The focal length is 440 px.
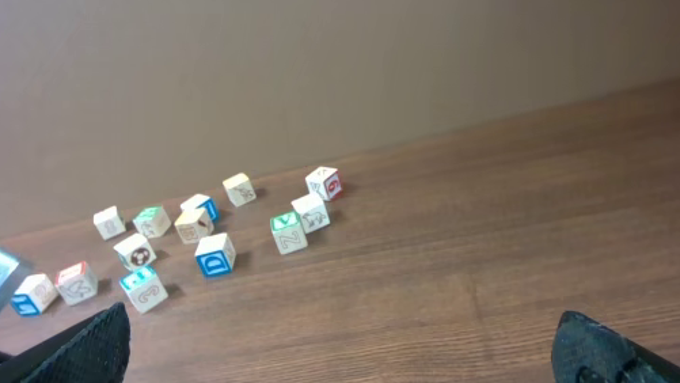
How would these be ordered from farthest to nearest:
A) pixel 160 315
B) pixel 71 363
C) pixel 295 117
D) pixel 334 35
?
pixel 295 117 > pixel 334 35 > pixel 160 315 > pixel 71 363

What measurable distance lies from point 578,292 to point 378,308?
14.9 centimetres

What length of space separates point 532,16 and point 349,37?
234mm

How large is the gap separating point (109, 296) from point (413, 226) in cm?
33.4

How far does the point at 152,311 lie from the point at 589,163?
0.47 metres

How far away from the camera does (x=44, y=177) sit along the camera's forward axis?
65.7 cm

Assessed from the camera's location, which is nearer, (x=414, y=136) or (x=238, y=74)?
(x=238, y=74)

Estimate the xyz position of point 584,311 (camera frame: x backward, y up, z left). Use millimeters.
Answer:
(-304, -82, -168)

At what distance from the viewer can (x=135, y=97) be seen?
0.60 meters

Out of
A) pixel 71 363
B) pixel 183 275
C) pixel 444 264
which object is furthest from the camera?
pixel 183 275

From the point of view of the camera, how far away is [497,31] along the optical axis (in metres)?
0.55

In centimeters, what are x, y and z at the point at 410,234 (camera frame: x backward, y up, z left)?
(-43.4, -4.1, -6.9)

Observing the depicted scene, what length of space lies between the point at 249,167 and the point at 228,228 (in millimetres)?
137

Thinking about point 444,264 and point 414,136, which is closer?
point 444,264

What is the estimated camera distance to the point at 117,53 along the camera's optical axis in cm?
56.7

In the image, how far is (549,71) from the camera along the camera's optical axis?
1.899ft

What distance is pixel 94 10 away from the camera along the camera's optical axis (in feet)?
1.77

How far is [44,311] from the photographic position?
1.590ft

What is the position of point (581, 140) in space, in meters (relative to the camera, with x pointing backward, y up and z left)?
(-0.503, 0.059, -0.279)

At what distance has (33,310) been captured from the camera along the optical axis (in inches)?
18.89

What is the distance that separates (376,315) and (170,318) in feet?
0.66

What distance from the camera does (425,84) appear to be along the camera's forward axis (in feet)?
1.93

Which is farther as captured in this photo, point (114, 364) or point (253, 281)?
point (253, 281)
